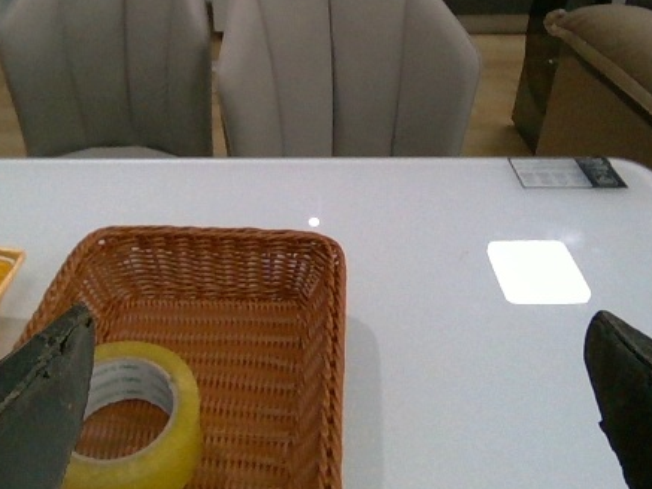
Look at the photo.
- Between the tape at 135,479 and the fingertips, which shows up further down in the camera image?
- the tape at 135,479
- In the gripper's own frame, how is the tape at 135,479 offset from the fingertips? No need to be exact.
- left by 4 in, down by 10 in, forward by 6 in
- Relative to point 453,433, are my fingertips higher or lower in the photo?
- higher
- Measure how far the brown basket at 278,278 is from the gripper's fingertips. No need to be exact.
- 18 in
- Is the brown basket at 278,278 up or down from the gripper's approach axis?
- down
